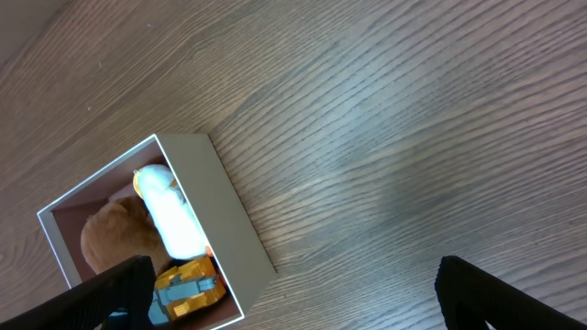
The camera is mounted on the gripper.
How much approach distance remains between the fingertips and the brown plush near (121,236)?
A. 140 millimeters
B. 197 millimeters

B

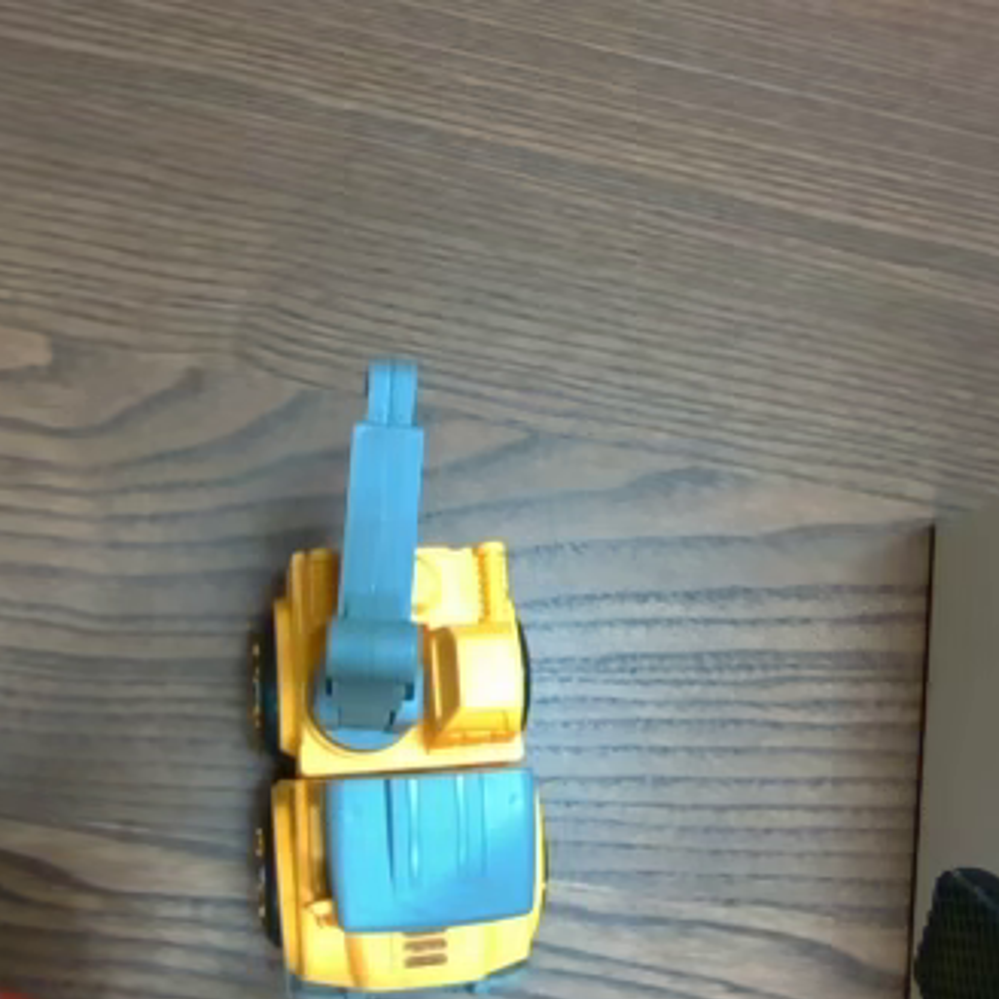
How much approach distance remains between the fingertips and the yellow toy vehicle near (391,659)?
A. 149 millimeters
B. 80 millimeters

B

